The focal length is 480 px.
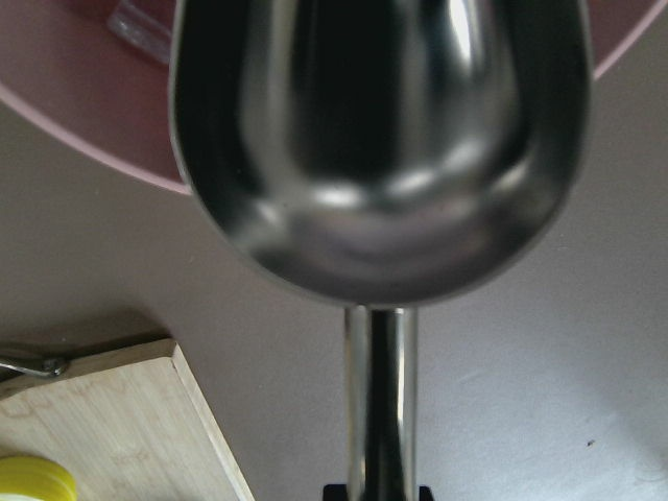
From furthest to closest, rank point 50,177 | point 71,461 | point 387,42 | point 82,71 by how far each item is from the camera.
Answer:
point 71,461, point 50,177, point 82,71, point 387,42

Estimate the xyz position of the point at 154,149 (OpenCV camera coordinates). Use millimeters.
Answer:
(-53, -29, 142)

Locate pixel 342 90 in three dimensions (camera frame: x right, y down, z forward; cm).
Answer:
(0.2, -3.9, 11.9)

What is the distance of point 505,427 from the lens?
36.4 cm

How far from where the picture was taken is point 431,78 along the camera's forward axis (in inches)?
4.73

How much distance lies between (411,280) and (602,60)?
91mm

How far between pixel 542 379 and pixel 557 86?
0.28m

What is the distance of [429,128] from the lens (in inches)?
4.75

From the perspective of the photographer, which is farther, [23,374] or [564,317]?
[564,317]

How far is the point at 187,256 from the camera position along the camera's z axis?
0.25m

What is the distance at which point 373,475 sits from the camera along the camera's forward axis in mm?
104

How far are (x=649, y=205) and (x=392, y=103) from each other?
0.23m

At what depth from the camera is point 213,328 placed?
27.6 centimetres

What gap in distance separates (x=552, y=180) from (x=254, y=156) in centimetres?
7.6

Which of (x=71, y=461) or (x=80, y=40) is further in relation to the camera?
(x=71, y=461)

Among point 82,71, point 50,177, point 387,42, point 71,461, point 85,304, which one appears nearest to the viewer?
point 387,42

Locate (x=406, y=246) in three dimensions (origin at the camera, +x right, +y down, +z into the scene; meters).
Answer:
(0.017, -0.001, 0.117)

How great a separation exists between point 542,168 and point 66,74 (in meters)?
0.13

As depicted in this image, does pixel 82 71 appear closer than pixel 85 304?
Yes

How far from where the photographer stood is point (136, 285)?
10.02 inches

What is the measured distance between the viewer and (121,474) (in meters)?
0.30

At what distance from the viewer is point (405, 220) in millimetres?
119

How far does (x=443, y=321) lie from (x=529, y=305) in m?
0.06
